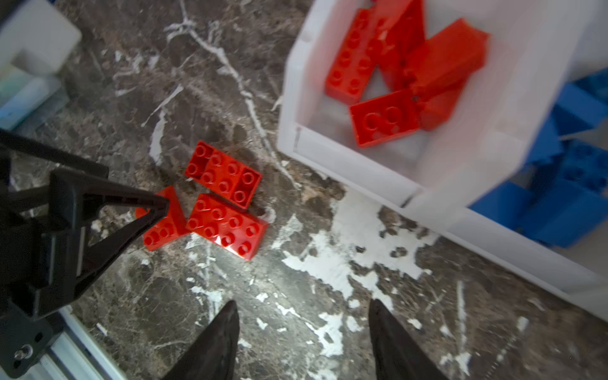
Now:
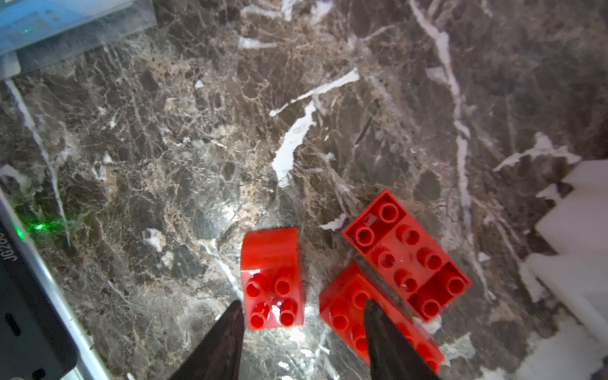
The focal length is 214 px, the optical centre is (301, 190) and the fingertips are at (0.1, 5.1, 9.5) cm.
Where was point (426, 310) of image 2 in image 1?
[240, 199]
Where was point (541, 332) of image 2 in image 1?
[336, 197]
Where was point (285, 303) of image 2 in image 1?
[165, 227]
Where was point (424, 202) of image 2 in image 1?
[240, 143]
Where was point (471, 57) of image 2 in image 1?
[238, 55]
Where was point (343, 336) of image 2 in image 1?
[199, 233]
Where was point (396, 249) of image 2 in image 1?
[214, 171]
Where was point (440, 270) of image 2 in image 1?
[240, 174]
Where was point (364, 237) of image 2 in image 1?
[191, 169]
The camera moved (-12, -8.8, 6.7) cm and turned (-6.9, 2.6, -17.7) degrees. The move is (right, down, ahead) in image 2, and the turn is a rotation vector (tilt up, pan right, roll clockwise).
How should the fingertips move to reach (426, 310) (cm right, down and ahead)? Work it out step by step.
In image 1: (240, 199)
Lens distortion: small
Without the rotation = (240, 199) rotated by (6.9, -2.6, 17.7) degrees = (233, 153)
Parallax in x = 233 − 426 = -193 px
Pixels from centre = 233 − 301 = -68 px
Depth = (focal length × move right − pixels from centre × move ahead) / parallax = (214 × (-12) − (-68) × 6.7) / (-193) = (-2568 − (-455.6)) / (-193) = -2112.4 / (-193) = 10.9 cm
Right of the camera ≈ 6.4 cm
Down from the camera ≈ 5.7 cm
From the fingertips = (right, down, depth) − fingertips = (6.4, 5.7, 10.9) − (0.1, 5.1, 9.5) = (6.3, 0.6, 1.4) cm
Between the fingers? no
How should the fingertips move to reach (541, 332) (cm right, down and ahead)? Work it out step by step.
In image 1: (336, 197)
Lens distortion: small
Without the rotation = (336, 197) rotated by (6.9, -2.6, 17.7) degrees = (326, 180)
Parallax in x = 326 − 541 = -215 px
Pixels from centre = 326 − 301 = 25 px
Depth = (focal length × move right − pixels from centre × move ahead) / parallax = (214 × (-12) − 25 × 6.7) / (-215) = (-2568 − 167.5) / (-215) = -2735.5 / (-215) = 12.7 cm
Right of the camera ≈ 14.4 cm
Down from the camera ≈ 7.9 cm
From the fingertips = (right, down, depth) − fingertips = (14.4, 7.9, 12.7) − (0.1, 5.1, 9.5) = (14.3, 2.8, 3.2) cm
Between the fingers? no
